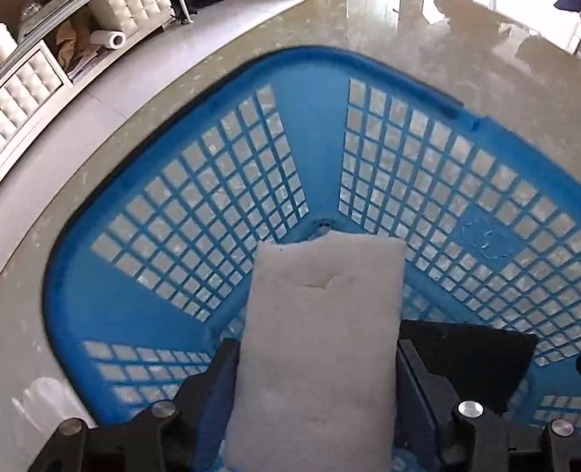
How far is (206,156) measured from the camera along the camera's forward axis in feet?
0.45

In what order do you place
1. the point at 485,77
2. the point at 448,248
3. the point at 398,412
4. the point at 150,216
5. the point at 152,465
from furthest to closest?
the point at 485,77, the point at 448,248, the point at 150,216, the point at 398,412, the point at 152,465

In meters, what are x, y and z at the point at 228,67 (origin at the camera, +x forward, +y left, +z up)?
(0.338, 0.073, 0.192)

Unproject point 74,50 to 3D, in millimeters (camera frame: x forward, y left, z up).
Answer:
(1086, 991, 852)

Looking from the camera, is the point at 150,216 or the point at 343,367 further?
the point at 150,216

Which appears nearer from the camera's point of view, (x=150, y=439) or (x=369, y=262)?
(x=150, y=439)

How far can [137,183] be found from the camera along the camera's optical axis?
11.7 cm

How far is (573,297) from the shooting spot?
11.6 centimetres

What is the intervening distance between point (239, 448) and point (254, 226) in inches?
5.08

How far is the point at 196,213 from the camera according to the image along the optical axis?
15.2 cm

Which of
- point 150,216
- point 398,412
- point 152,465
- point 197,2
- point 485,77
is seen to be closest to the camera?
point 152,465

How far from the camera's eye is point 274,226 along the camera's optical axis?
0.21 metres

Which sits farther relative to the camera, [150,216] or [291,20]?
[291,20]

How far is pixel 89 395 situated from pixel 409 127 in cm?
16.2

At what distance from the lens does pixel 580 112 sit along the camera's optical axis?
0.847 ft

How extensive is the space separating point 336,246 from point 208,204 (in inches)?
2.87

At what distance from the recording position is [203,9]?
129.9 cm

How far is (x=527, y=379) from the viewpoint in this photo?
0.16 metres

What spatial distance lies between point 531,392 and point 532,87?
32.9 cm

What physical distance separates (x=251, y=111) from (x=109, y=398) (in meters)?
0.13

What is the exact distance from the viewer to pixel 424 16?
35.7 cm

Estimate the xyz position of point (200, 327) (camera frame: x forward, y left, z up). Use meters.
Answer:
(0.195, 0.057, -0.056)
